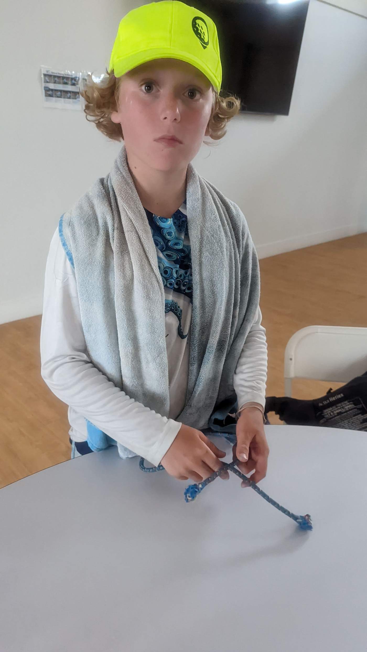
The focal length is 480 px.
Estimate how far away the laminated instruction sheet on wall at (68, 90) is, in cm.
239.1
